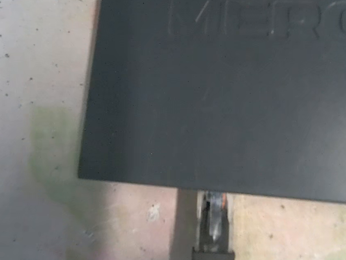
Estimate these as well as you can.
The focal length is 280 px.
**Depth reading at the spot at (173, 155)?**
It's about 94 millimeters away.

**Estimate the distance between the camera and the flat dark-grey metal switch at (336, 89).**
Approximately 84 millimeters.

**Depth order question: does the spot at (274, 18) come after the spot at (50, 49) going away from the camera?**
no

**Is the spot at (188, 236) further back in the scene than the spot at (59, 2)?**
no

**Depth estimate for the spot at (286, 138), please.**
86 millimeters or so.

**Please tell me the depth of the spot at (269, 117) as seen from the camera.**
Maybe 89 millimeters.

